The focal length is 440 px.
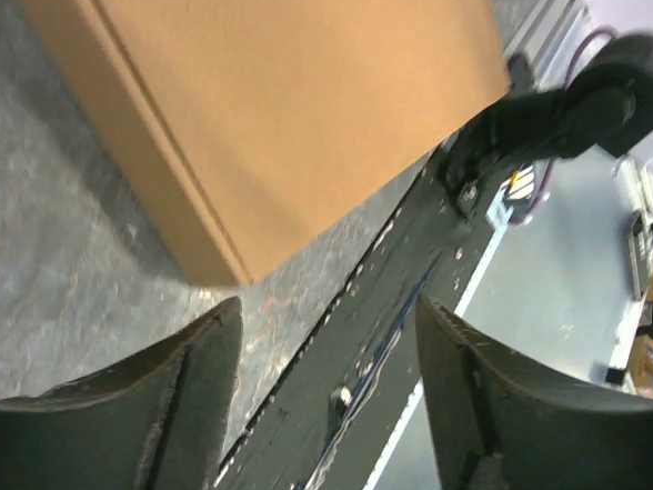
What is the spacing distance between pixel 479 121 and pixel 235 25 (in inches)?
11.08

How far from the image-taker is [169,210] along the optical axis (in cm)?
18.8

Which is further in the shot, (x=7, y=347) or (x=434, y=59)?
(x=434, y=59)

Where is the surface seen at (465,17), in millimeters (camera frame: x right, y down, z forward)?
(88, -144, 274)

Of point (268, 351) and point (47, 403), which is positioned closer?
point (47, 403)

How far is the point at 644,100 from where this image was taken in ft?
0.983

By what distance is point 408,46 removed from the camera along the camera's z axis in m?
0.237

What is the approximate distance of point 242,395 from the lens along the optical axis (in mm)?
252

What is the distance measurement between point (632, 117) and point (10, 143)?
37.7 centimetres

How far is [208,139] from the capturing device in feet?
0.537

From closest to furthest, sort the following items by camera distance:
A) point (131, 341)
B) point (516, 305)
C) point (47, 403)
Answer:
point (47, 403) < point (131, 341) < point (516, 305)

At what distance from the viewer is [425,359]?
5.27 inches

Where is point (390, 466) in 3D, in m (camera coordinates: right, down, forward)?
(0.050, 0.172, 0.333)

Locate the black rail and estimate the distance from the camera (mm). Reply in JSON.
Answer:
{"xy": [382, 319], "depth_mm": 325}

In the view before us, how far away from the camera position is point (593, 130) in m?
0.323

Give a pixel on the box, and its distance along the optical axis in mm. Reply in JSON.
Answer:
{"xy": [293, 108], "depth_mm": 189}

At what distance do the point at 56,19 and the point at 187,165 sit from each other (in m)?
0.071

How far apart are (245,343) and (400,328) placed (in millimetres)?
133

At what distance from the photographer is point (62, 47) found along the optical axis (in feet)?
0.559
